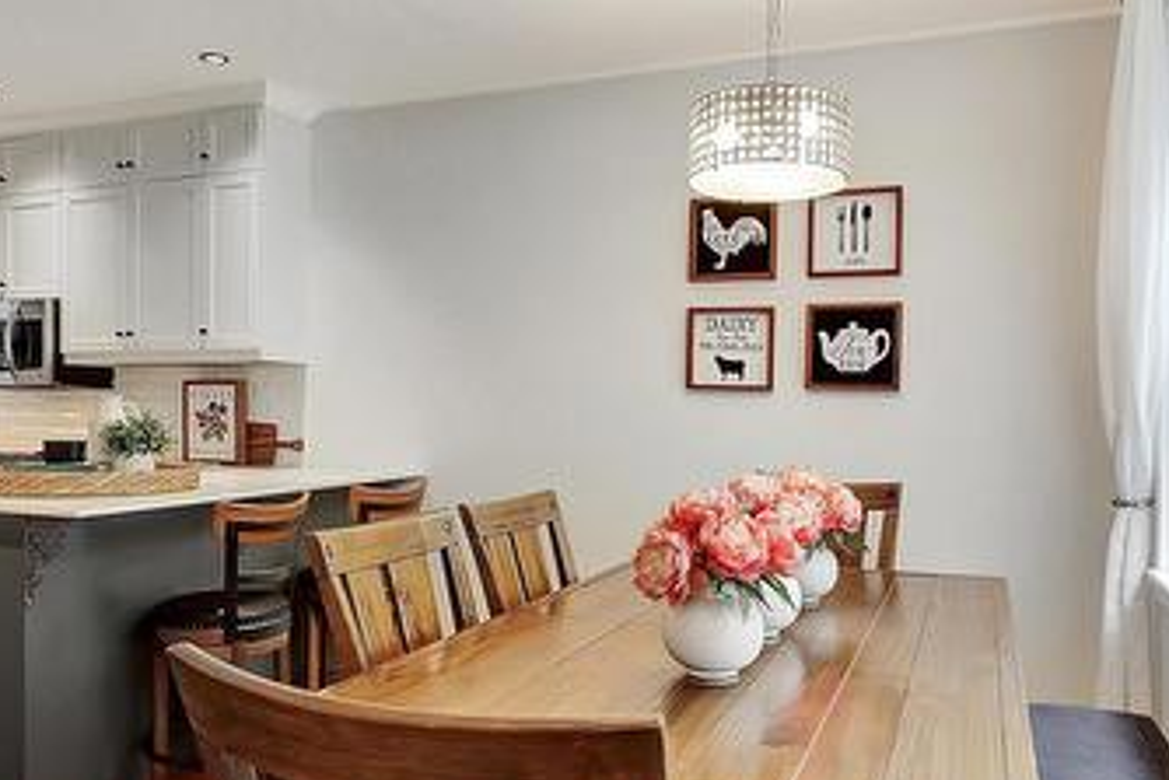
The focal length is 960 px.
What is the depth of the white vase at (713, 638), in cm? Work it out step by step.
Opposite edges: (662, 637), (764, 637)
Physical size ≈ 15.7 cm
Size in pixels = 764 − 662 = 102 px
Depth = focal length × physical size / size in pixels = 960 × 15.7 / 102 = 147.8 cm
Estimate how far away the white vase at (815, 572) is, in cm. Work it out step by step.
Opposite edges: (817, 544), (817, 606)
Physical size ≈ 13.3 cm
Size in pixels = 606 − 544 = 62 px
Depth = focal length × physical size / size in pixels = 960 × 13.3 / 62 = 205.9 cm
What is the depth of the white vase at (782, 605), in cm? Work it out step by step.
Opposite edges: (780, 578), (780, 640)
Physical size ≈ 10.5 cm
Size in pixels = 640 − 578 = 62 px
Depth = focal length × physical size / size in pixels = 960 × 10.5 / 62 = 162.6 cm
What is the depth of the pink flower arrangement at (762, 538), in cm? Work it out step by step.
Opposite edges: (633, 576), (858, 499)
Physical size ≈ 36.1 cm
Size in pixels = √((858 − 633)² + (576 − 499)²) = 238 px
Depth = focal length × physical size / size in pixels = 960 × 36.1 / 238 = 145.6 cm
